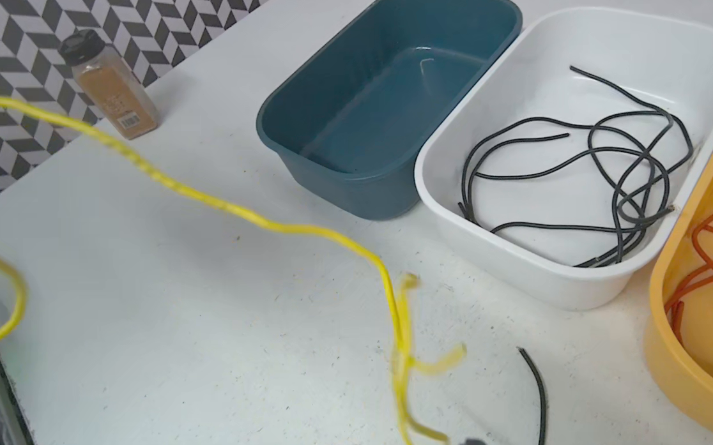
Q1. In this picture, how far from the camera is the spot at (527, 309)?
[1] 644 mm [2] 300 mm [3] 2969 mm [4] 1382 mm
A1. [2]

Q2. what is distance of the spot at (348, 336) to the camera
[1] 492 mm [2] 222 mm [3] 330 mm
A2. [3]

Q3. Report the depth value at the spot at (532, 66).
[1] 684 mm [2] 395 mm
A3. [2]

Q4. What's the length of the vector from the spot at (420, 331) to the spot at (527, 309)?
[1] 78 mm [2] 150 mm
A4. [1]

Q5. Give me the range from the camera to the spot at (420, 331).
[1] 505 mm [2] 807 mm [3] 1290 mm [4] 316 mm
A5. [4]

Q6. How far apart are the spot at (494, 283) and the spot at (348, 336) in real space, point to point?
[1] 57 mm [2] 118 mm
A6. [2]

